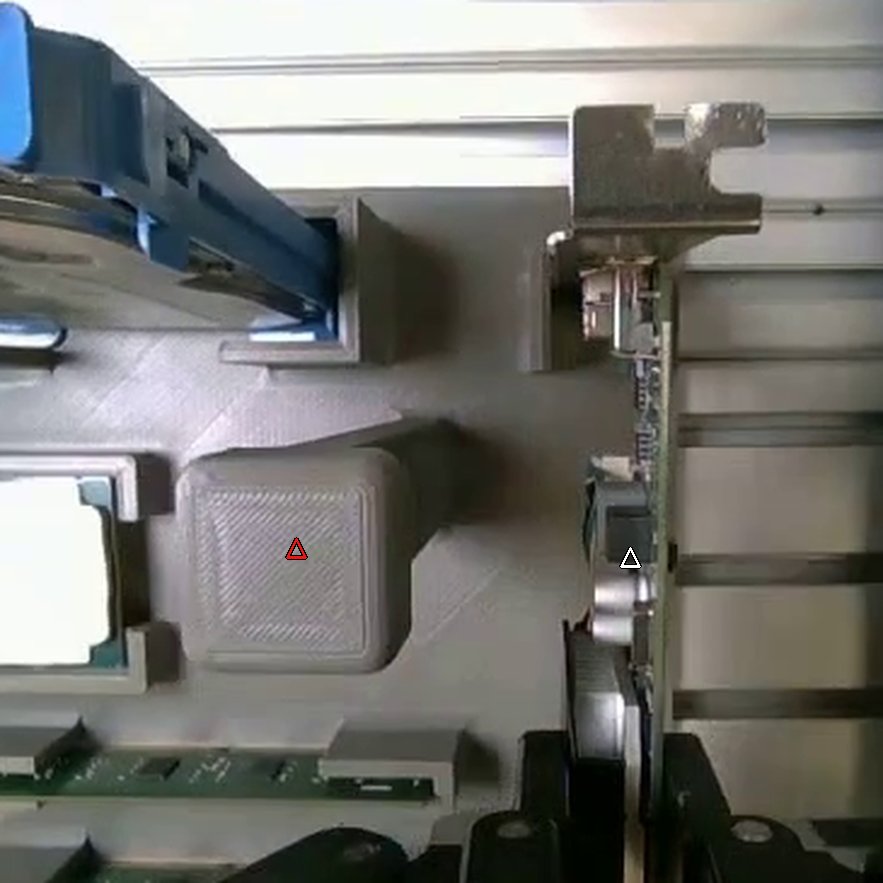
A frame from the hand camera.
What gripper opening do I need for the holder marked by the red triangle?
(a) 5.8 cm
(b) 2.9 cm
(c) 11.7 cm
(b)
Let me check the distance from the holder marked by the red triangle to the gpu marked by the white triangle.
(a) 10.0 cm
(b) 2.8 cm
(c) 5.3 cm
(c)
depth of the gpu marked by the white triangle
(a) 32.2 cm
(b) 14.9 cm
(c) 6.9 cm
(b)
